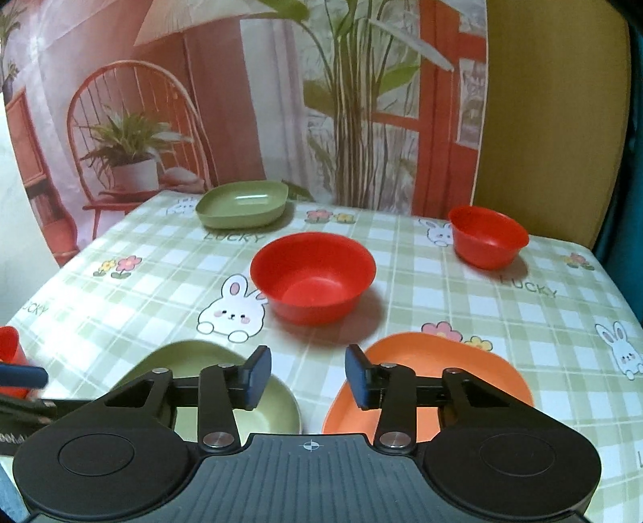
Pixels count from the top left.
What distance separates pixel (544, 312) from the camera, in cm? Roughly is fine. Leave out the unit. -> 27
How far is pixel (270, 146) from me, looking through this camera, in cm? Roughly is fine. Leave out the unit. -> 51
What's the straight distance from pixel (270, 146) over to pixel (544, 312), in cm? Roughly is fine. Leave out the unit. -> 51
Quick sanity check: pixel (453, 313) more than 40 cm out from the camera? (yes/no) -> no
